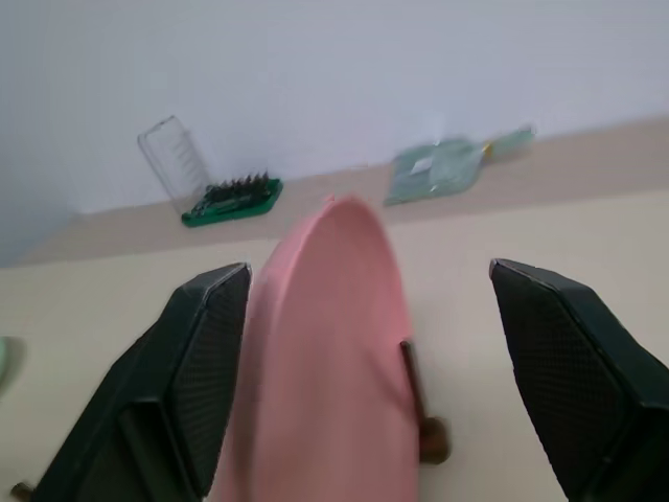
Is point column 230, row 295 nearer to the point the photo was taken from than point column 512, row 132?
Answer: Yes.
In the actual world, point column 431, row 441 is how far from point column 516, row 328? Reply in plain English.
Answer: I'd say 17.6 cm.
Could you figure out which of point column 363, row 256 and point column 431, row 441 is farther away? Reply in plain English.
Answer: Point column 431, row 441 is deeper.
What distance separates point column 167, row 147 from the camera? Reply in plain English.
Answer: Its depth is about 69.3 cm.
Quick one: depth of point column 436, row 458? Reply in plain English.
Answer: Close to 23.8 cm.
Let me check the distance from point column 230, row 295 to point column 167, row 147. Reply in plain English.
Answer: My estimate is 68.4 cm.
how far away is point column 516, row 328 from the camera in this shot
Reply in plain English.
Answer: I'd estimate 8.9 cm.
